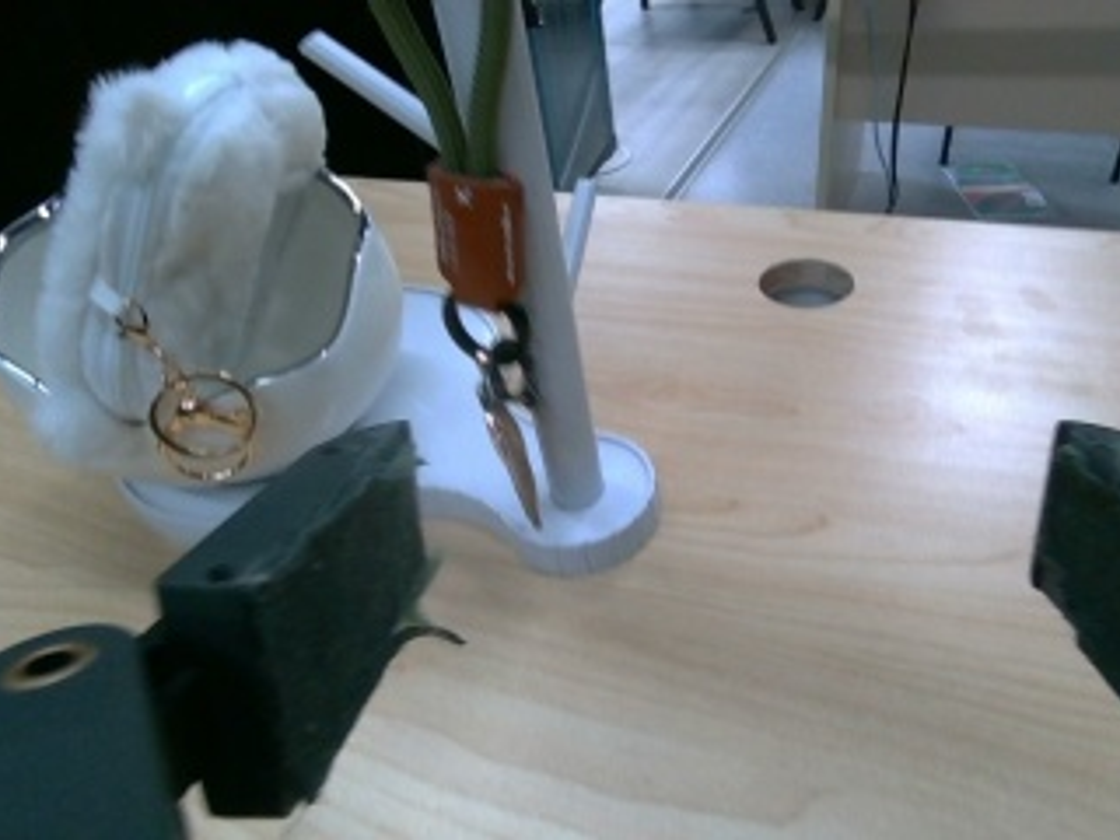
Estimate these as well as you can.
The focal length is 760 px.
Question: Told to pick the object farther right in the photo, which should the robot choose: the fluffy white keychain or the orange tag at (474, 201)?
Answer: The orange tag.

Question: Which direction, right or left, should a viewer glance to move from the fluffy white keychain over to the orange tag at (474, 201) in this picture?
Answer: Right.

